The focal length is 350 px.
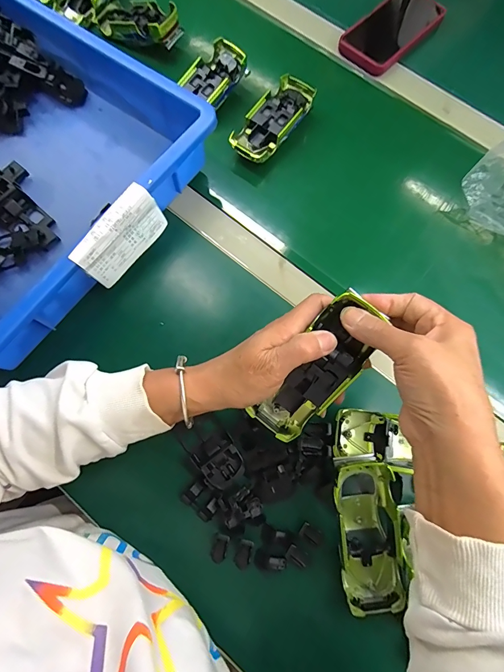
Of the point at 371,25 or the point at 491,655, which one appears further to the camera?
the point at 371,25

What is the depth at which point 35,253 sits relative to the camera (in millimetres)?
397

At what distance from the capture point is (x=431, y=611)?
0.20 meters

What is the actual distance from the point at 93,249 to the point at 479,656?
39.7 cm

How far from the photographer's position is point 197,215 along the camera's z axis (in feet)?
1.42

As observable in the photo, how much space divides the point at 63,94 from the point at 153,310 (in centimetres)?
31.7

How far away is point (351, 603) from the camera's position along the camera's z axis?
12.42 inches

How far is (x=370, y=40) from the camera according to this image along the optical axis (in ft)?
2.64

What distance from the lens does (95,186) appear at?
0.43 meters

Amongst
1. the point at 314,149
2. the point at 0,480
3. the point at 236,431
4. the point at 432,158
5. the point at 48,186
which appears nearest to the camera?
the point at 0,480

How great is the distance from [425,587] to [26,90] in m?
0.65

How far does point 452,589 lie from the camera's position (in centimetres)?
19.6

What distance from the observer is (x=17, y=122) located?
17.16 inches

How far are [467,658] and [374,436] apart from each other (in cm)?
18.6

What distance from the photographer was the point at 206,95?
0.46 metres

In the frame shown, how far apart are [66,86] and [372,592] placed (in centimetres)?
67.3

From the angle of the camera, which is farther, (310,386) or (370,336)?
(310,386)

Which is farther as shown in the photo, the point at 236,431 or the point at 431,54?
the point at 431,54

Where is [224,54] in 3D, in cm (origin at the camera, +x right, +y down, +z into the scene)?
(-3.6, -37.0, 45.9)

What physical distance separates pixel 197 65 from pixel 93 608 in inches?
22.86

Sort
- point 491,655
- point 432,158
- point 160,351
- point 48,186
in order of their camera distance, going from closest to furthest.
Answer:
point 491,655, point 160,351, point 48,186, point 432,158

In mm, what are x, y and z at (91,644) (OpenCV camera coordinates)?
(-95, 183, 207)

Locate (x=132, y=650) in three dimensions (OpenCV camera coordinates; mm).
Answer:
(-67, 177, 196)
